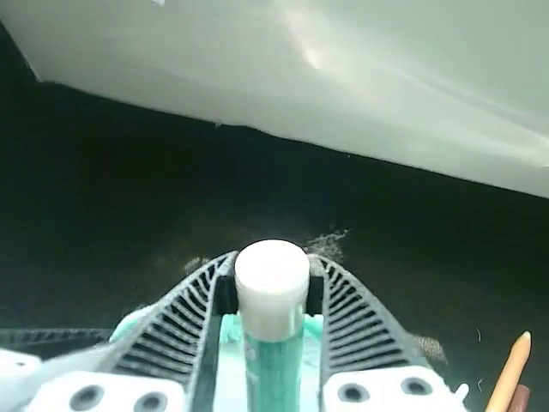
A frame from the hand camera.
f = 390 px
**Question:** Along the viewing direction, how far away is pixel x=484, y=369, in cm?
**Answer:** That's 29.5cm.

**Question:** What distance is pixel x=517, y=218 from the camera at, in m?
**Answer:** 0.383m.

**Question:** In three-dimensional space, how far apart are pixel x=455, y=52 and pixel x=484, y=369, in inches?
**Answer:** I get 10.1in.

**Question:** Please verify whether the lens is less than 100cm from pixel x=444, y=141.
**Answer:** yes

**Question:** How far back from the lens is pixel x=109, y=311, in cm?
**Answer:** It's about 35.9cm away.

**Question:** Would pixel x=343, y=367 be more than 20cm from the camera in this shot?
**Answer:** no

